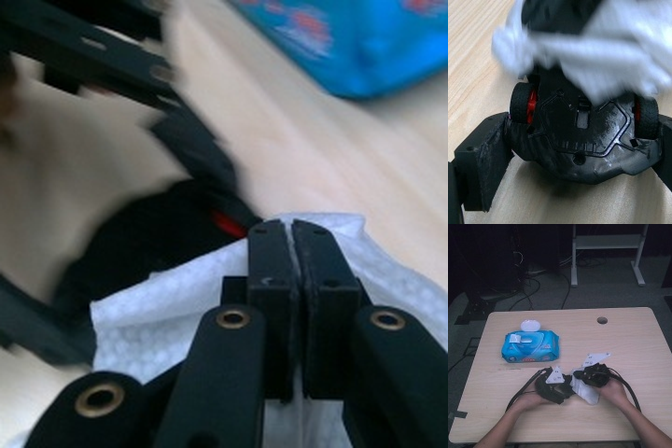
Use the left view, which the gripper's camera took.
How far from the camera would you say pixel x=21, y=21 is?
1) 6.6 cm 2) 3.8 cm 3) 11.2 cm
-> 3
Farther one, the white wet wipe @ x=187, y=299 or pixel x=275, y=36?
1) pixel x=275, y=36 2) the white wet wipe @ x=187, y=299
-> 1
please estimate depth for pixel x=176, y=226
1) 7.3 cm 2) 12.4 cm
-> 2
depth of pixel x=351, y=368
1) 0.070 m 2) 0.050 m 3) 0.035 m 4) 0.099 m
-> 1
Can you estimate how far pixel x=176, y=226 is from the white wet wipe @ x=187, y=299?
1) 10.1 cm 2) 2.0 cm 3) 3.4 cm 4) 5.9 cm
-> 3
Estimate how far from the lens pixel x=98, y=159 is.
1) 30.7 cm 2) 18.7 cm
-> 2
